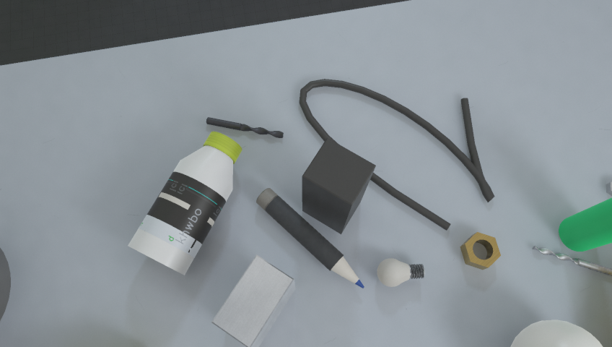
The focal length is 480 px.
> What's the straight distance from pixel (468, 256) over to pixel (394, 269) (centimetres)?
6 cm
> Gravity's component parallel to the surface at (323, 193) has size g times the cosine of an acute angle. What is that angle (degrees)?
1 degree
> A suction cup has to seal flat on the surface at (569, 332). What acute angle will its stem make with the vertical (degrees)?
49 degrees
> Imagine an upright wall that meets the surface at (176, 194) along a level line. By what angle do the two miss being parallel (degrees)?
78 degrees
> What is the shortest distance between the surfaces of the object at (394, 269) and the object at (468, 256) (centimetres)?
4 cm
